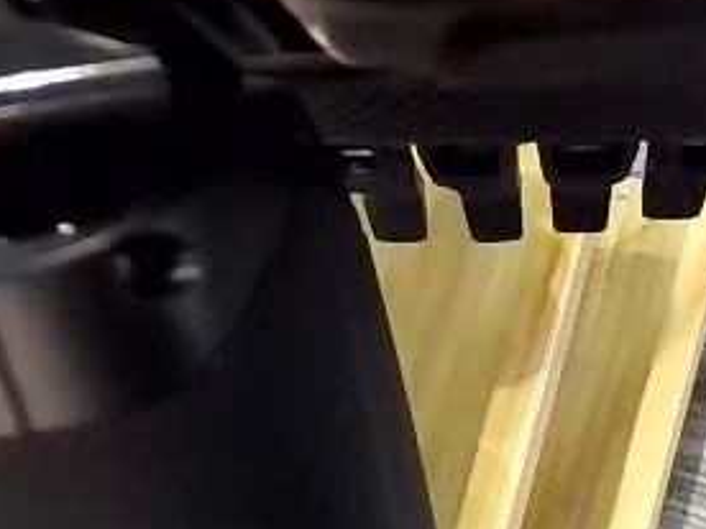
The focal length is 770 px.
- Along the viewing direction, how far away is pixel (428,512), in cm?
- About 7.5 centimetres.
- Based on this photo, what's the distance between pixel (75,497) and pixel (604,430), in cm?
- Close to 52.0 centimetres.
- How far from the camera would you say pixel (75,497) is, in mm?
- Depth: 47 millimetres.
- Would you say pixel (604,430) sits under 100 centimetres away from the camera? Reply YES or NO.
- YES.
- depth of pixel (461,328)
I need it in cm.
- About 39.9 centimetres from the camera.
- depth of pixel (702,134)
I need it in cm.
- 6.8 centimetres.
